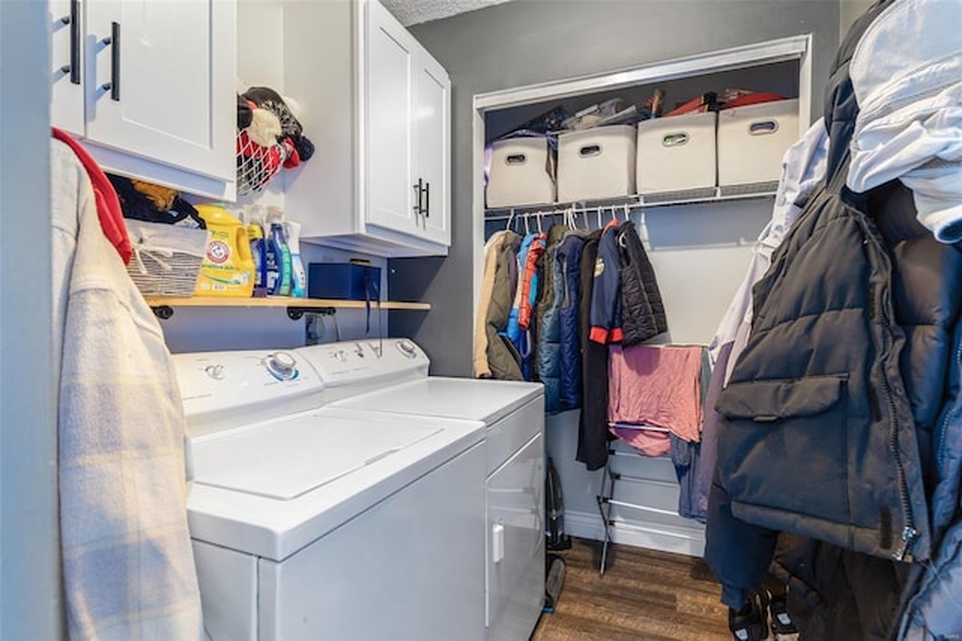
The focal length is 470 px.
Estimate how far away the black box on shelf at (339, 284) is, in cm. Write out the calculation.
Endpoints: (307, 279), (380, 282)
Actual span: about 30.1 cm
Span in the image = sqrt((380 - 307)^2 + (282 - 279)^2) = 73 px
Distance = focal length * actual span / span in the image = 470 * 30.1 / 73 = 193.8 cm
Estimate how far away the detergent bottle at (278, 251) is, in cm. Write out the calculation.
Endpoints: (276, 207), (284, 296)
Actual span: about 30.2 cm
Span in the image = sqrt((284 - 276)^2 + (296 - 207)^2) = 89 px
Distance = focal length * actual span / span in the image = 470 * 30.2 / 89 = 159.5 cm
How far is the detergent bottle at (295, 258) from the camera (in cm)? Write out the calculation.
Endpoints: (292, 221), (299, 297)
Actual span: about 26.9 cm
Span in the image = sqrt((299 - 292)^2 + (297 - 221)^2) = 76 px
Distance = focal length * actual span / span in the image = 470 * 26.9 / 76 = 166.4 cm
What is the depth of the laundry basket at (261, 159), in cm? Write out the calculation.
Endpoints: (245, 130), (245, 195)
Actual span: about 21.4 cm
Span in the image = 195 - 130 = 65 px
Distance = focal length * actual span / span in the image = 470 * 21.4 / 65 = 154.7 cm
